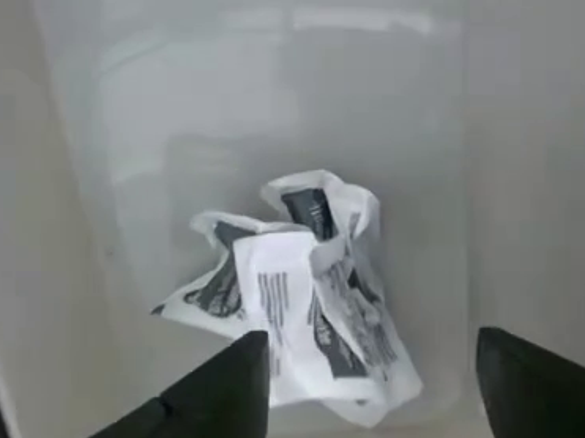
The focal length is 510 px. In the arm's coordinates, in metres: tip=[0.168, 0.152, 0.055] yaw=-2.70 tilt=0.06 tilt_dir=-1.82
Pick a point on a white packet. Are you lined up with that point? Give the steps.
White packet: at (316, 369)
Where the gripper would land: (354, 287)
Gap right in the picture ≈ -0.012 m
Gap up in the picture ≈ -0.022 m
Picture right, in the arm's axes = (cos(yaw), sin(yaw)) = (cos(-2.70), sin(-2.70)) = (-0.904, -0.427)
Picture up, in the arm's axes = (-sin(yaw), cos(yaw)) = (0.427, -0.904)
Move = gap right × picture right + gap up × picture up = -0.012 × (-0.904, -0.427) + (-0.022) × (0.427, -0.904) = (0.001, 0.025) m
Goal = tip + move = (0.168, 0.152) + (0.001, 0.025) = (0.169, 0.177) m
Distance to move = √(0.001² + 0.025²) = 0.025 m
Lined up (within 0.02 m)? 0.025 ≥ 0.02, so no
